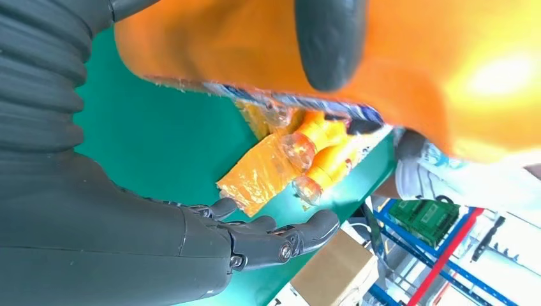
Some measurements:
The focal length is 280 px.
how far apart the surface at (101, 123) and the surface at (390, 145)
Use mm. 676 mm
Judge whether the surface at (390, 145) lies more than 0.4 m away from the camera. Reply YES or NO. YES
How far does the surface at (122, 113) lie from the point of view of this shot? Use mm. 294 mm
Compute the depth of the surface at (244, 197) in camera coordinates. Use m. 0.465 m
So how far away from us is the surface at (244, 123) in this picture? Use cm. 40.4 cm
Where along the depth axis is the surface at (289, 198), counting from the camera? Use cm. 56.1 cm
